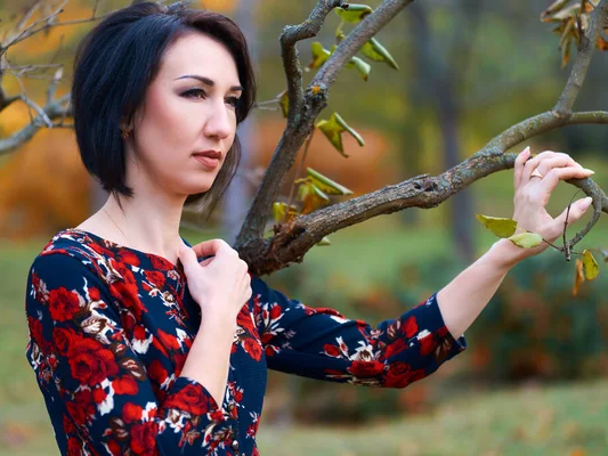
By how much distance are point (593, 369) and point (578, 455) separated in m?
1.93

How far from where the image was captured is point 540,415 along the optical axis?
5294mm

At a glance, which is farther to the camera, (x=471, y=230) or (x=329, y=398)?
(x=471, y=230)

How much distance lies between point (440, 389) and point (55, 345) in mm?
5601

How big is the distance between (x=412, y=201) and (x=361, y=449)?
11.7ft

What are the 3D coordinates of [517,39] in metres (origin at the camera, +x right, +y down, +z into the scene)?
(3.54, -3.14, 13.82)

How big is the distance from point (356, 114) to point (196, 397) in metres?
19.8

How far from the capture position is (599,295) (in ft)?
20.7

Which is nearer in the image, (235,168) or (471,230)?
(235,168)

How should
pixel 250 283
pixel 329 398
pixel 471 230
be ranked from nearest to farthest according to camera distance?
pixel 250 283 → pixel 329 398 → pixel 471 230

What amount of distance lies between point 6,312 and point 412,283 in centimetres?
589

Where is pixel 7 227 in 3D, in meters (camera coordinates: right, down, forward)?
(-6.62, -0.01, 18.63)

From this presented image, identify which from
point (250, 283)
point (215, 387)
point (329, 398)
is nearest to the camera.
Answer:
point (215, 387)

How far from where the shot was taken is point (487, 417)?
551 cm

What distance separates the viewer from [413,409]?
6.26 metres

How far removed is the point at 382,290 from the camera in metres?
6.83

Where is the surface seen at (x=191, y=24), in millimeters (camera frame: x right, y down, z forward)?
(-244, -440, 1803)

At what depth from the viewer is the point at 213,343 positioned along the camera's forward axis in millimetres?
1589

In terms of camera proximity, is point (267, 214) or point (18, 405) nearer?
point (267, 214)

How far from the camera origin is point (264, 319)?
2.06 m

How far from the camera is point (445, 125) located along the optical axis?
12.5 metres

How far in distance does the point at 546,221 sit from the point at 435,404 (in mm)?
4844

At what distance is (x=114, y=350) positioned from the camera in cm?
147
